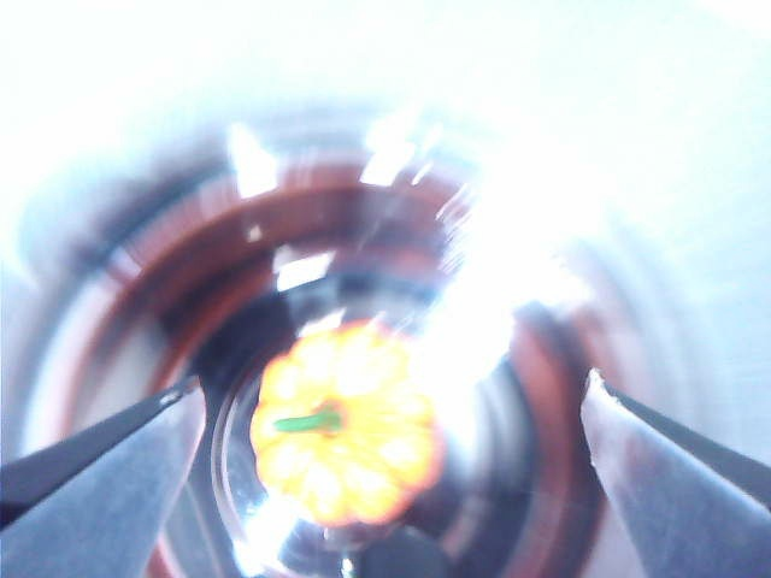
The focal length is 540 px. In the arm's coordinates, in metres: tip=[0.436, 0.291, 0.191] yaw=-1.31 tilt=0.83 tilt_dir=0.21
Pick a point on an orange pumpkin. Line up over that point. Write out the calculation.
Orange pumpkin: at (342, 422)
Spot straight below the gripper: (380, 447)
Offset right in the image ≈ -0.014 m
Offset up in the image ≈ 0.009 m
Image right, in the arm's axes = (cos(yaw), sin(yaw)) = (cos(-1.31), sin(-1.31)) = (0.258, -0.966)
Image up, in the arm's axes = (-sin(yaw), cos(yaw)) = (0.966, 0.258)
Move = offset right × image right + offset up × image up = -0.014 × (0.258, -0.966) + 0.009 × (0.966, 0.258) = (0.005, 0.016) m
Goal = tip + move = (0.436, 0.291) + (0.005, 0.016) = (0.441, 0.307) m
Distance to move = √(0.005² + 0.016²) = 0.017 m
Lined up to begin with (within 0.02 m)? 0.017 < 0.02, so yes
